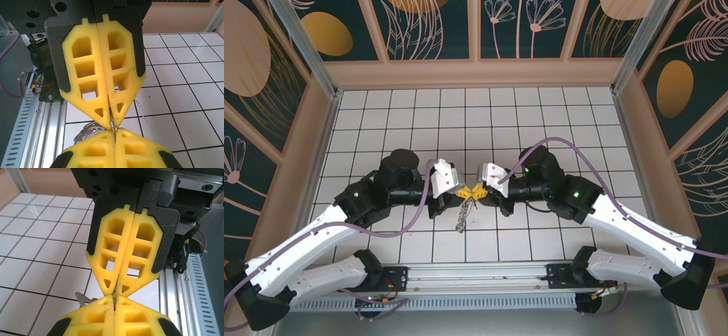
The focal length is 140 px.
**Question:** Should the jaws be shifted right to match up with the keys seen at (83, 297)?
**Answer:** no

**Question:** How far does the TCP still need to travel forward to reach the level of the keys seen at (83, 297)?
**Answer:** 20.7 cm

